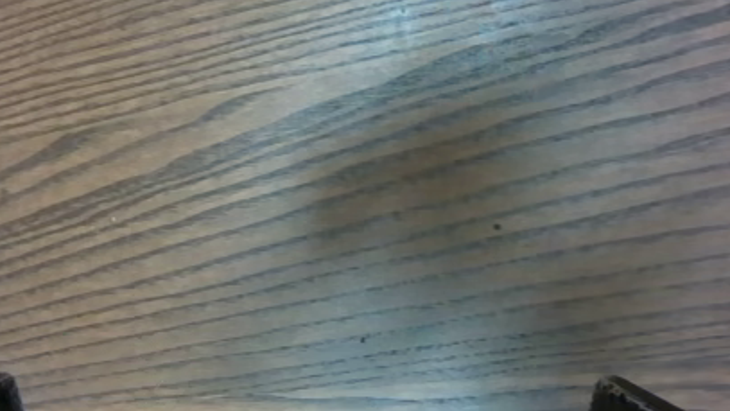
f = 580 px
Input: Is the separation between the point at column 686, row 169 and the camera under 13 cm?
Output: No.
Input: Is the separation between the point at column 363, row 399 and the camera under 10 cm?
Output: No.
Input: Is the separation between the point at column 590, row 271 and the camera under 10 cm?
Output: No.
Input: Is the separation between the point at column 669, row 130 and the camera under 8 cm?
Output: No.
